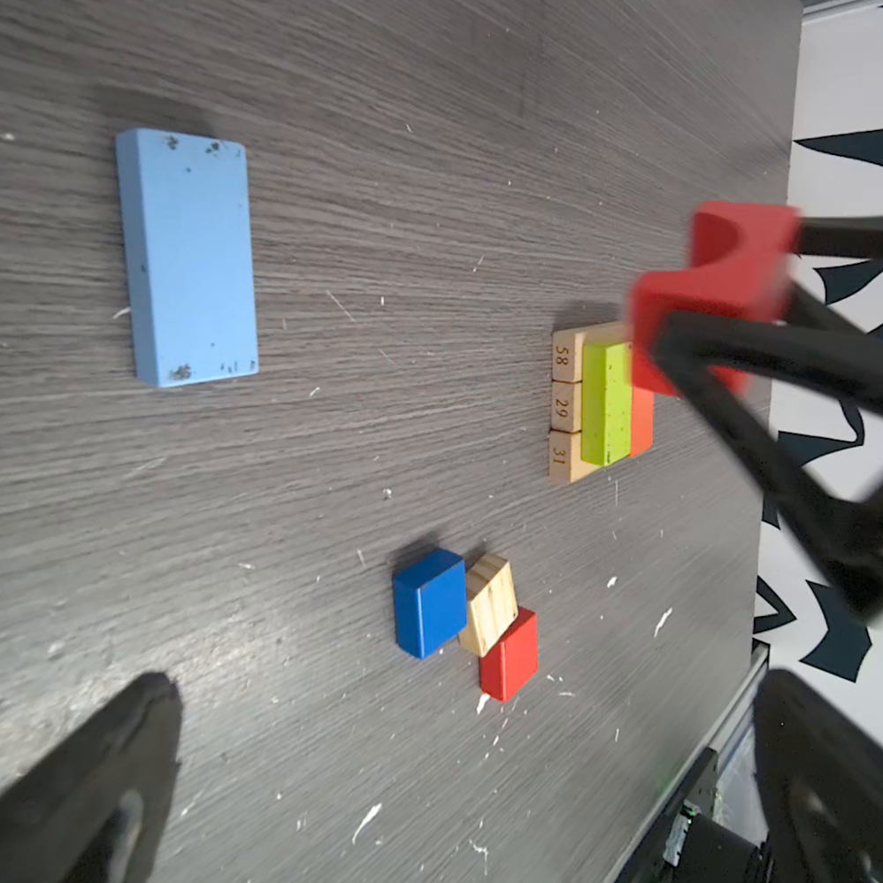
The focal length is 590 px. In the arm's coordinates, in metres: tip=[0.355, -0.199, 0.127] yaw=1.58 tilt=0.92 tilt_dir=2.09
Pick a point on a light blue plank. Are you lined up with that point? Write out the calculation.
Light blue plank: at (188, 257)
Going straight down, the gripper lands at: (154, 544)
Gap right in the picture: about 0.004 m
Gap up in the picture: about 0.074 m
Picture right, in the arm's axes = (cos(yaw), sin(yaw)) = (cos(1.58), sin(1.58)) = (-0.009, 1.000)
Picture up, in the arm's axes = (-sin(yaw), cos(yaw)) = (-1.000, -0.009)
Move = gap right * picture right + gap up * picture up = 0.004 * (-0.009, 1.000) + 0.074 * (-1.000, -0.009) = (-0.074, 0.003) m
Target = tip + move = (0.355, -0.199) + (-0.074, 0.003) = (0.281, -0.196) m
Distance to move = sqrt((-0.074)^2 + 0.003^2) = 0.074 m
Lined up (within 0.02 m)? 0.074 >= 0.02, so no
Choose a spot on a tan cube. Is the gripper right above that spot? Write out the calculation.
Tan cube: at (489, 602)
Going straight down, the gripper lands at: (154, 544)
Gap right in the picture: about 0.137 m
Gap up in the picture: about -0.058 m
Picture right, in the arm's axes = (cos(yaw), sin(yaw)) = (cos(1.58), sin(1.58)) = (-0.009, 1.000)
Picture up, in the arm's axes = (-sin(yaw), cos(yaw)) = (-1.000, -0.009)
Move = gap right * picture right + gap up * picture up = 0.137 * (-0.009, 1.000) + (-0.058) * (-1.000, -0.009) = (0.057, 0.138) m
Target = tip + move = (0.355, -0.199) + (0.057, 0.138) = (0.412, -0.061) m
Distance to move = sqrt(0.057^2 + 0.138^2) = 0.149 m
Lined up (within 0.02 m)? 0.149 >= 0.02, so no
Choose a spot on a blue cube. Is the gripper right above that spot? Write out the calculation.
Blue cube: at (430, 602)
Going straight down, the gripper lands at: (154, 544)
Gap right in the picture: about 0.099 m
Gap up in the picture: about -0.045 m
Picture right, in the arm's axes = (cos(yaw), sin(yaw)) = (cos(1.58), sin(1.58)) = (-0.009, 1.000)
Picture up, in the arm's axes = (-sin(yaw), cos(yaw)) = (-1.000, -0.009)
Move = gap right * picture right + gap up * picture up = 0.099 * (-0.009, 1.000) + (-0.045) * (-1.000, -0.009) = (0.044, 0.099) m
Target = tip + move = (0.355, -0.199) + (0.044, 0.099) = (0.399, -0.100) m
Distance to move = sqrt(0.044^2 + 0.099^2) = 0.108 m
Lined up (within 0.02 m)? 0.108 >= 0.02, so no
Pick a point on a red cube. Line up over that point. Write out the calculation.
Red cube: at (507, 652)
Going straight down, the gripper lands at: (154, 544)
Gap right in the picture: about 0.153 m
Gap up in the picture: about -0.087 m
Picture right, in the arm's axes = (cos(yaw), sin(yaw)) = (cos(1.58), sin(1.58)) = (-0.009, 1.000)
Picture up, in the arm's axes = (-sin(yaw), cos(yaw)) = (-1.000, -0.009)
Move = gap right * picture right + gap up * picture up = 0.153 * (-0.009, 1.000) + (-0.087) * (-1.000, -0.009) = (0.086, 0.154) m
Target = tip + move = (0.355, -0.199) + (0.086, 0.154) = (0.441, -0.045) m
Distance to move = sqrt(0.086^2 + 0.154^2) = 0.176 m
Already lined up (within 0.02 m)? 0.176 >= 0.02, so no
